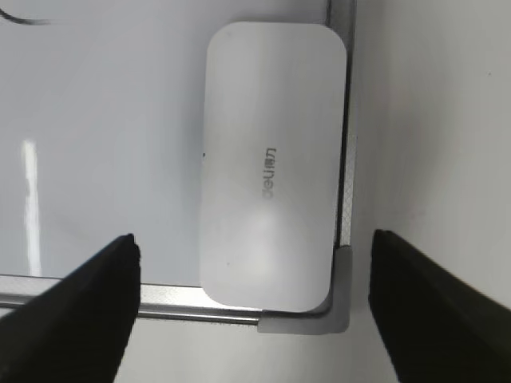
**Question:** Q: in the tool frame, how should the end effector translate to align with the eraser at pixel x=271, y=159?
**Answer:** right by 0.9 cm; up by 0.9 cm

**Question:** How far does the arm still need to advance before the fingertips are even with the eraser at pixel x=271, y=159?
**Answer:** 5.8 cm

